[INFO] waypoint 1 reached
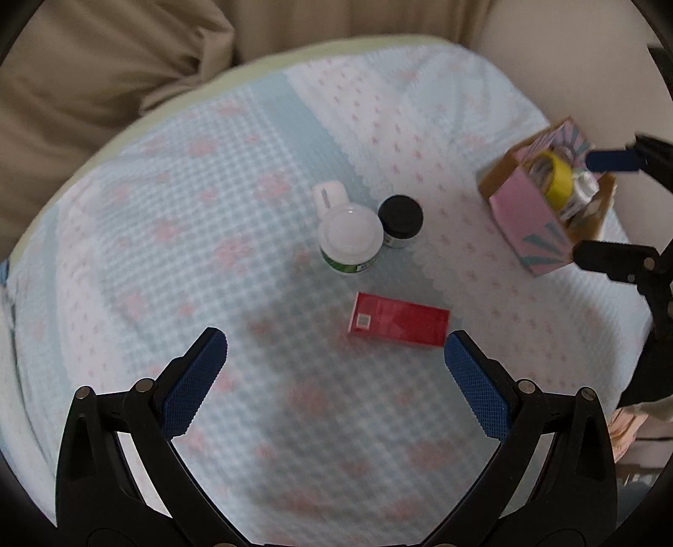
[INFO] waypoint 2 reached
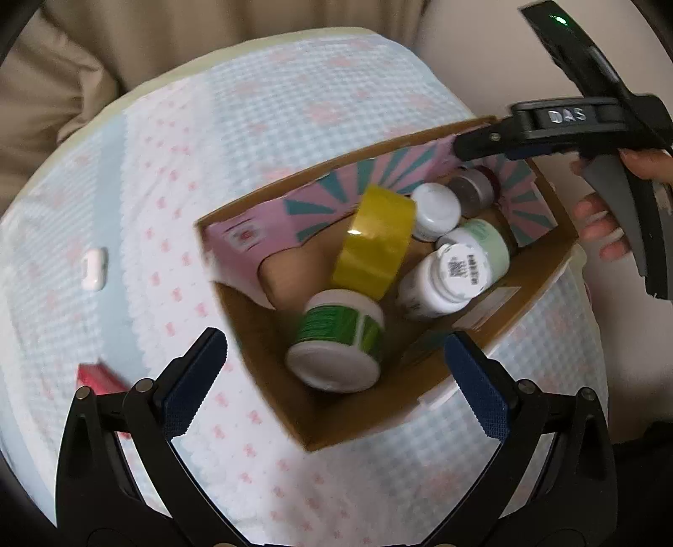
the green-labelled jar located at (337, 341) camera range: 6.4 inches
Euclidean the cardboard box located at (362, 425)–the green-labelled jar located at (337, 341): 2.3 inches
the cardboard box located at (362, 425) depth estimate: 5.2 inches
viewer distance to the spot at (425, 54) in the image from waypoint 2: 21.7 inches
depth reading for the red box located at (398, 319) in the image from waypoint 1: 10.1 inches
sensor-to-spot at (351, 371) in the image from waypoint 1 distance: 10.7 inches
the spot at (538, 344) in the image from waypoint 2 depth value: 9.6 inches
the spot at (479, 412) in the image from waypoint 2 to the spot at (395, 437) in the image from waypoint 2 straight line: 7.4 inches
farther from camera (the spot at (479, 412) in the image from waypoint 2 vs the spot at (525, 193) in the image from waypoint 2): The spot at (525, 193) in the image from waypoint 2
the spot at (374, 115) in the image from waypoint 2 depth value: 13.0 inches
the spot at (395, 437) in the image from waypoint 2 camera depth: 8.4 inches
